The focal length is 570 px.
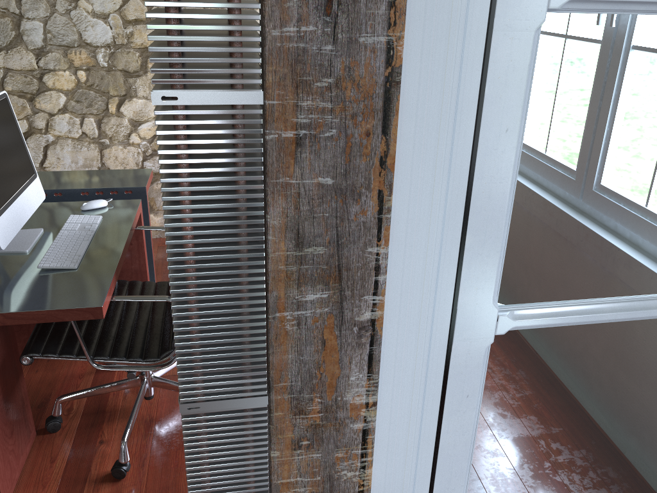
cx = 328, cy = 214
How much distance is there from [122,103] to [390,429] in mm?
3067

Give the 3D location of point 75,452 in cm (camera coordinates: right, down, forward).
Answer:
(-92, 86, 206)

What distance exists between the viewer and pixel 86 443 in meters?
2.10

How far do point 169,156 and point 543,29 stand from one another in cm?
45

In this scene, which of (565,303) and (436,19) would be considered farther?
(565,303)

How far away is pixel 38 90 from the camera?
10.9 ft

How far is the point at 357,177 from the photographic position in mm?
665

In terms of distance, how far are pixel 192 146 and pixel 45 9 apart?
3.11 meters

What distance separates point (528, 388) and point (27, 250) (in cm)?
169

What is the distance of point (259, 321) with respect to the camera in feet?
2.31

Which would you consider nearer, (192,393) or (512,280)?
(192,393)

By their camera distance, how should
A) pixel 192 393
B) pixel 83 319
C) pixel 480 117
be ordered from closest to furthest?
pixel 480 117, pixel 192 393, pixel 83 319

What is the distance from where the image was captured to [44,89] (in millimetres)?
3318

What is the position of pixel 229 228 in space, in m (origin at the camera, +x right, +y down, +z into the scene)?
(-0.11, 0.02, 0.65)

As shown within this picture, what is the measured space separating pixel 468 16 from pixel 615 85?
0.73 feet

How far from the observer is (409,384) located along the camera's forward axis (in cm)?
81

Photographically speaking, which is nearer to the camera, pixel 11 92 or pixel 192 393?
pixel 192 393

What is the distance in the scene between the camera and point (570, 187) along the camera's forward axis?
74 cm

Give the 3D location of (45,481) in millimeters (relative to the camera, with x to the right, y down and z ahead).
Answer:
(-968, 910, 1941)

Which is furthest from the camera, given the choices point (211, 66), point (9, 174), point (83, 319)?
point (9, 174)

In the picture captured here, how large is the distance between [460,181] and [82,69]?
317 cm

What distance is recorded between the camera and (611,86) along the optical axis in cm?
70

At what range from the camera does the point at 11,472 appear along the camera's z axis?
1879 millimetres
